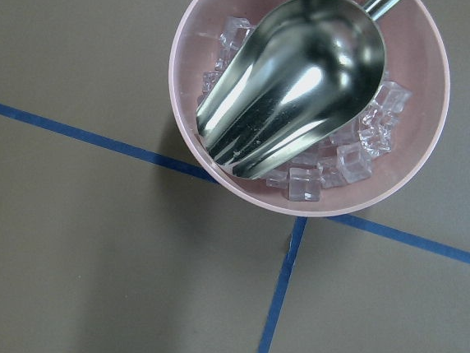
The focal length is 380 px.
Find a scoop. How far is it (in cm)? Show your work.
Position in the image: (306, 72)
Opposite edges: (258, 25), (366, 106)
Apparent size = √((366 − 258)² + (106 − 25)²) = 135 px
Physical size ≈ 9.8 cm
Distance = focal length × physical size / apparent size = 380 × 9.8 / 135 = 27.6 cm
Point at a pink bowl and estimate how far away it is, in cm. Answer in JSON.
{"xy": [417, 62], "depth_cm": 29.7}
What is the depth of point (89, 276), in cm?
34.8
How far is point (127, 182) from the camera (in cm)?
35.7
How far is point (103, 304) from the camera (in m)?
0.35
